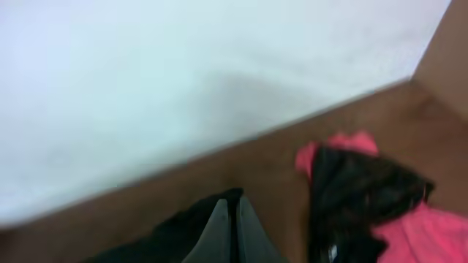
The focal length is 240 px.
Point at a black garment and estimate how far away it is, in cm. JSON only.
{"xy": [366, 190], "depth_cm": 34.9}
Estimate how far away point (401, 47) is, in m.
0.432
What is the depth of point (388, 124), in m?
0.456
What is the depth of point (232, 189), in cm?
43.8
